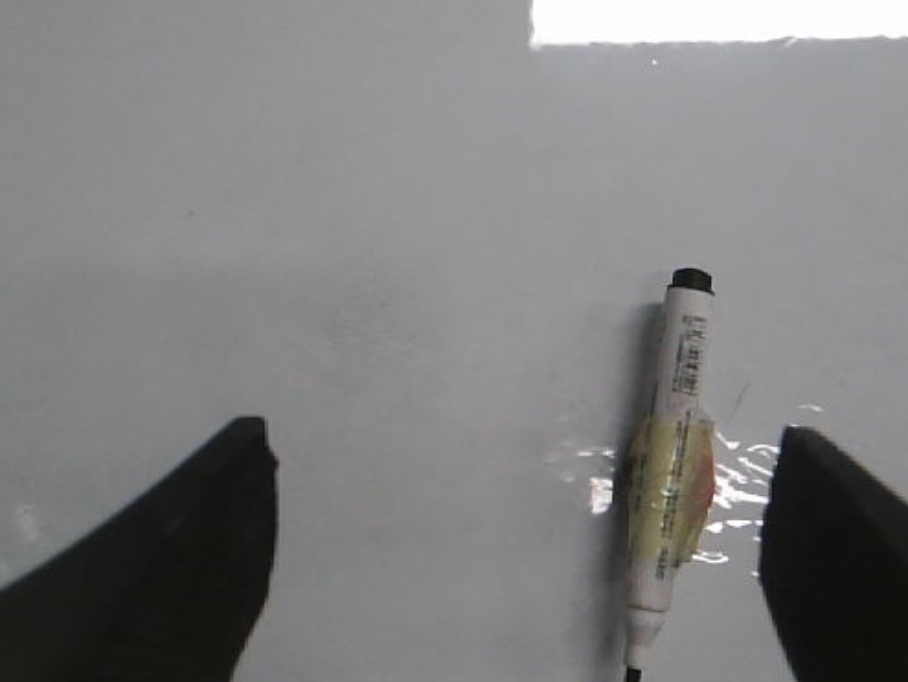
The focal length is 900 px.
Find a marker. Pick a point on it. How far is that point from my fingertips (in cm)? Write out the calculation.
Where the fingertips would meet: pixel (522, 485), depth ≈ 11.6 cm
Marker: pixel (673, 475), depth ≈ 28.2 cm
Ahead = object depth − fingertip depth = 28.2 − 11.6 = 16.6 cm
Right of the fingertips ≈ 4.6 cm
Down from the fingertips ≈ 4.4 cm
Distance = √(ahead² + right² + down²) = √(16.6² + 4.6² + 4.4²) = 17.8 cm
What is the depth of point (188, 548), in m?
0.086
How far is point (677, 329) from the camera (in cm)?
29.0
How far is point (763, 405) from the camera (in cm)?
31.6
